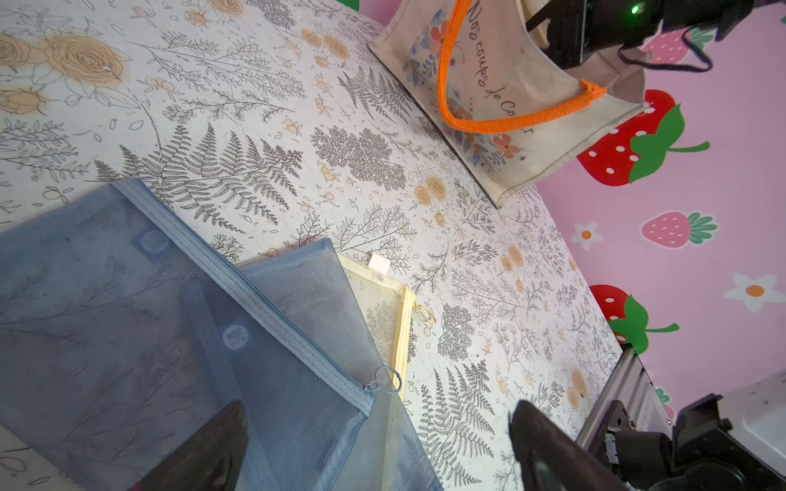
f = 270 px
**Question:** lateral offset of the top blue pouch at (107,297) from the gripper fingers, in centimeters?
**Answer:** 16.3 centimeters to the left.

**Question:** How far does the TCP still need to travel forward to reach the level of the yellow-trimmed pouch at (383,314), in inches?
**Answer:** ~5.8 inches.

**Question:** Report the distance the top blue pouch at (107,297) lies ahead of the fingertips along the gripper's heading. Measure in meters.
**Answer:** ~0.072 meters.

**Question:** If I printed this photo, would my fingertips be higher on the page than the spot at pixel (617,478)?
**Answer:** Yes.

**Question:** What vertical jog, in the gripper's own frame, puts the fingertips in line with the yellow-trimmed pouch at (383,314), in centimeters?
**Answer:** 7.8 centimeters down.

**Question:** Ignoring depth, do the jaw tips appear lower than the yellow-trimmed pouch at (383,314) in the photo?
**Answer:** Yes.

